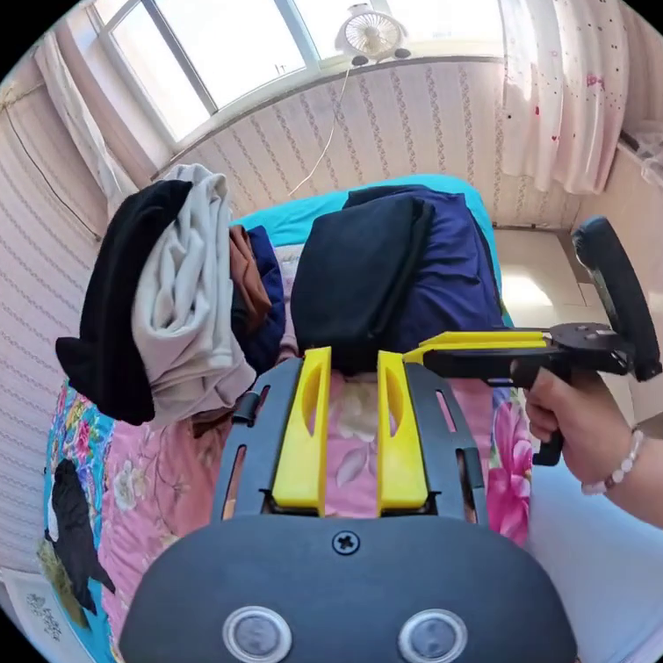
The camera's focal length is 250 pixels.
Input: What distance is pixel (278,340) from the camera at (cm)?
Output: 35.6 centimeters
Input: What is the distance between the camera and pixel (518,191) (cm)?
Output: 96.2 centimeters
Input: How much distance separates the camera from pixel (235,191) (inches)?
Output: 52.7 inches
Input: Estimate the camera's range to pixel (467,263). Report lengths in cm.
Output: 32.2 centimeters
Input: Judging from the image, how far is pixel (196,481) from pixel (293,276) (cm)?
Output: 45.7 centimeters
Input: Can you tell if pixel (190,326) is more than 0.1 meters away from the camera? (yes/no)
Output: yes
